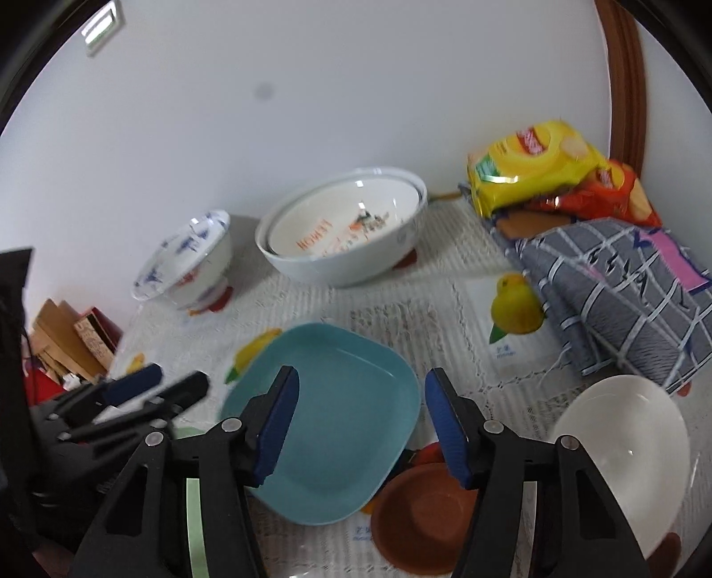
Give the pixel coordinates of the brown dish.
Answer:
(423, 520)

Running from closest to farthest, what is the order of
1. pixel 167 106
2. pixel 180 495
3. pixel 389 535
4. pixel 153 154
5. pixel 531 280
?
pixel 180 495 < pixel 389 535 < pixel 531 280 < pixel 167 106 < pixel 153 154

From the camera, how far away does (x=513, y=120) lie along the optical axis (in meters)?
0.29

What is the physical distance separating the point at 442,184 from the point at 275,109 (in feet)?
0.87

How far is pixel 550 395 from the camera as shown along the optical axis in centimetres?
16.0

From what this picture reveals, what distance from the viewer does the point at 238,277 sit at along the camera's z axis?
364 mm

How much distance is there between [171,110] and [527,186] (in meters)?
0.48

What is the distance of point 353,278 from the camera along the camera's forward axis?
25.8cm

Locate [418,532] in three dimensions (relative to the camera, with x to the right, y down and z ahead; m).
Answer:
(0.035, 0.141, 0.122)

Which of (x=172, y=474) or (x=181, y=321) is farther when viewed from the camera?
(x=181, y=321)

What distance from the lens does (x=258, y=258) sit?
1.255ft

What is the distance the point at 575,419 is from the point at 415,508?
0.11 m

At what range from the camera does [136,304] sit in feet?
1.60

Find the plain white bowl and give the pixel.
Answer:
(623, 454)

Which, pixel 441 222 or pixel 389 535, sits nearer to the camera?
pixel 389 535

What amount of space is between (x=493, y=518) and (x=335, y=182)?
1.261 ft

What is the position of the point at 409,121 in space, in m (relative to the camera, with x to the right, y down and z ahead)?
(0.064, -0.246, 0.308)

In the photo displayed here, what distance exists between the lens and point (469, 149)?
0.34 m

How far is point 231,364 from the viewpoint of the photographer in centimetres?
24.8
